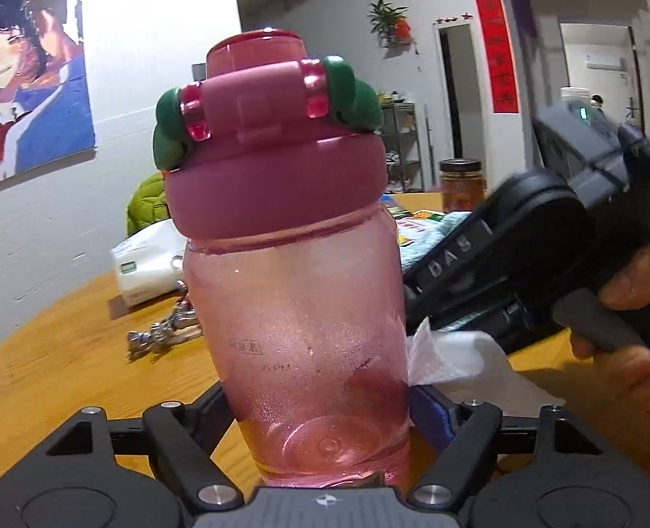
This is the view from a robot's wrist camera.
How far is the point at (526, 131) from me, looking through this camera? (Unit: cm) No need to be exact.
224 cm.
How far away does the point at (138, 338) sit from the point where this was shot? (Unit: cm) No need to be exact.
30 cm.
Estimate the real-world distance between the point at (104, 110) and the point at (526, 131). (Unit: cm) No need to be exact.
258 cm.
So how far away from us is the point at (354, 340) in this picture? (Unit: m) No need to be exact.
0.09 m.
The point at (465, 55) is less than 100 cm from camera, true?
No.
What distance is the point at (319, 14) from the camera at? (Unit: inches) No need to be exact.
113 in.
